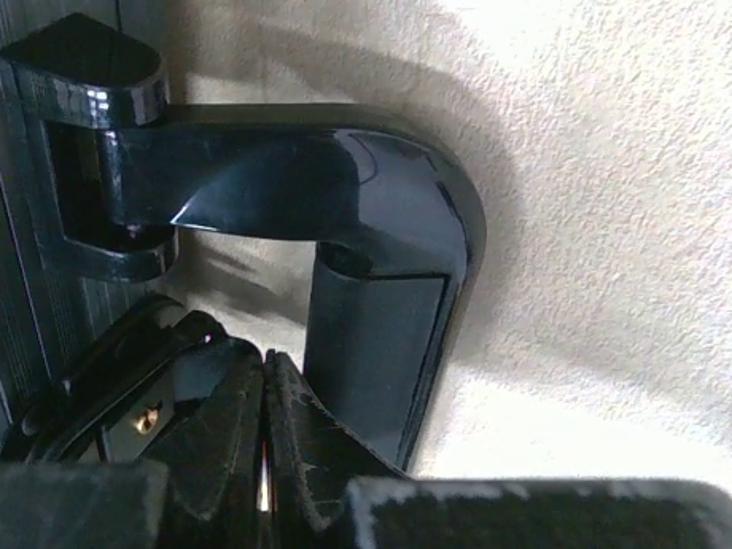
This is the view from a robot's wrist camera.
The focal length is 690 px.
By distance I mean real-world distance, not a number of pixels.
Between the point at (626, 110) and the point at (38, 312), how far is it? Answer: That's roughly 0.093 m.
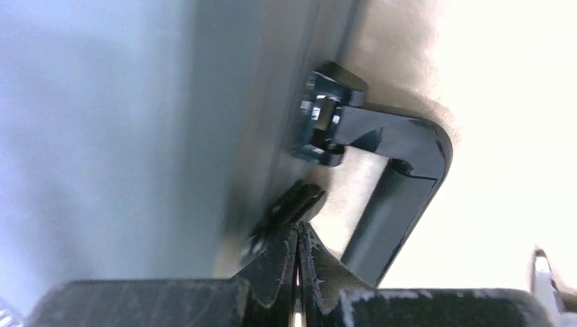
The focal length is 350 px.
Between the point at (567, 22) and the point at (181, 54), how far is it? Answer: That's roughly 0.130 m.
